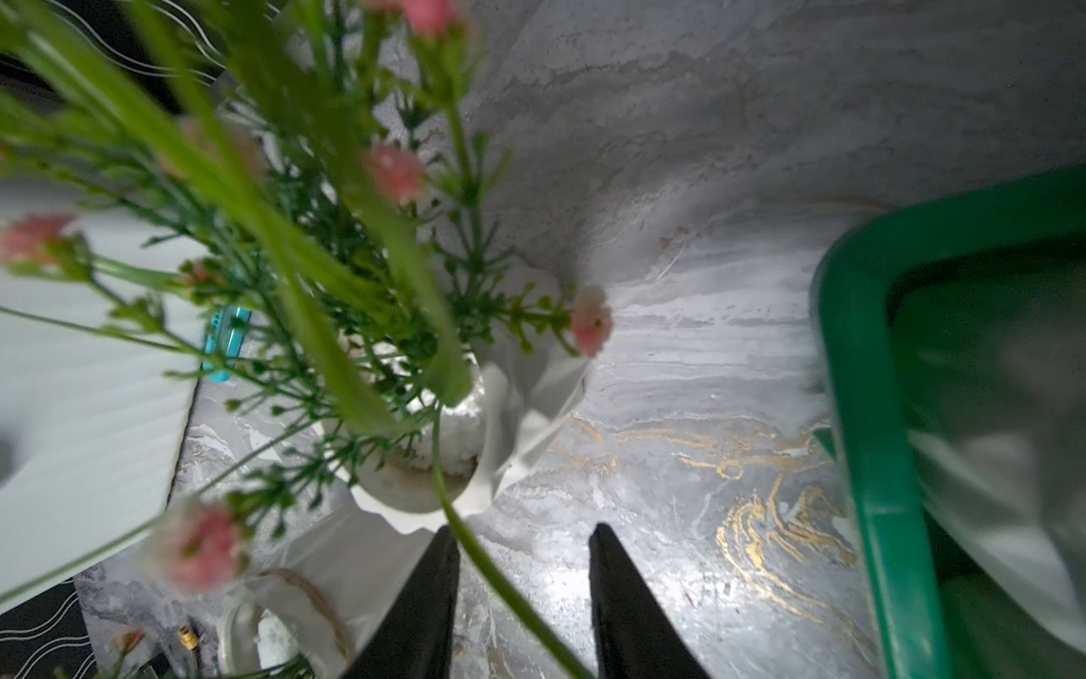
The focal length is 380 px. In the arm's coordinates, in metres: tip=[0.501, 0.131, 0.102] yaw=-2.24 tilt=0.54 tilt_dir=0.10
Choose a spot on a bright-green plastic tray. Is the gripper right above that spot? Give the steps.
Bright-green plastic tray: pixel (895, 557)
Going straight down, the gripper lands at: (603, 437)
Gap right in the picture ~ 0.080 m
Gap up in the picture ~ 0.003 m
Picture right, in the arm's axes = (cos(yaw), sin(yaw)) = (cos(-2.24), sin(-2.24)) = (-0.620, -0.784)
Picture up, in the arm's axes = (-sin(yaw), cos(yaw)) = (0.784, -0.620)
Move = gap right * picture right + gap up * picture up = 0.080 * (-0.620, -0.784) + 0.003 * (0.784, -0.620) = (-0.047, -0.065) m
Target = tip + move = (0.501, 0.131) + (-0.047, -0.065) = (0.454, 0.066) m
Length of the move = sqrt((-0.047)**2 + (-0.065)**2) = 0.080 m
Lined up (within 0.02 m)? 0.080 >= 0.02, so no
